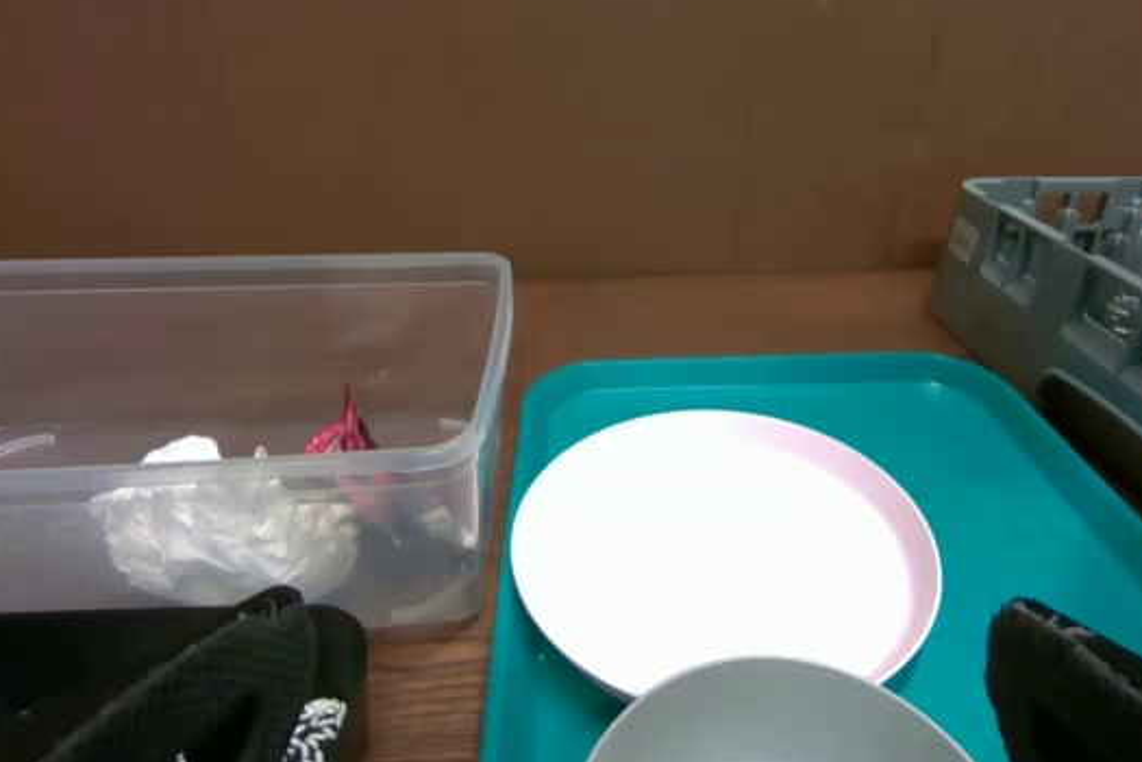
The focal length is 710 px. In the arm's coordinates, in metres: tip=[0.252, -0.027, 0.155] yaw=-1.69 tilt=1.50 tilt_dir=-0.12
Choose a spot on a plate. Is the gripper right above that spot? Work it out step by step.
Plate: pixel (723, 541)
Going straight down, the gripper lands: below the picture
Offset right in the picture: about 0.039 m
Offset up in the picture: about 0.183 m
Picture right, in the arm's axes = (cos(yaw), sin(yaw)) = (cos(-1.69), sin(-1.69)) = (-0.119, -0.993)
Picture up, in the arm's axes = (-sin(yaw), cos(yaw)) = (0.993, -0.119)
Move = offset right * picture right + offset up * picture up = 0.039 * (-0.119, -0.993) + 0.183 * (0.993, -0.119) = (0.177, -0.061) m
Goal = tip + move = (0.252, -0.027) + (0.177, -0.061) = (0.429, -0.088) m
Distance to move = sqrt(0.177^2 + (-0.061)^2) = 0.187 m
Lined up (within 0.02 m)? 0.187 >= 0.02, so no
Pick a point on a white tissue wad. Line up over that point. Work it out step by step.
White tissue wad: pixel (209, 541)
Going straight down, the gripper lands: below the picture
Offset right in the picture: about -0.150 m
Offset up in the picture: about 0.117 m
Picture right, in the arm's axes = (cos(yaw), sin(yaw)) = (cos(-1.69), sin(-1.69)) = (-0.119, -0.993)
Picture up, in the arm's axes = (-sin(yaw), cos(yaw)) = (0.993, -0.119)
Move = offset right * picture right + offset up * picture up = -0.150 * (-0.119, -0.993) + 0.117 * (0.993, -0.119) = (0.134, 0.135) m
Goal = tip + move = (0.252, -0.027) + (0.134, 0.135) = (0.386, 0.108) m
Distance to move = sqrt(0.134^2 + 0.135^2) = 0.190 m
Lined up before moving (within 0.02 m)? 0.190 >= 0.02, so no
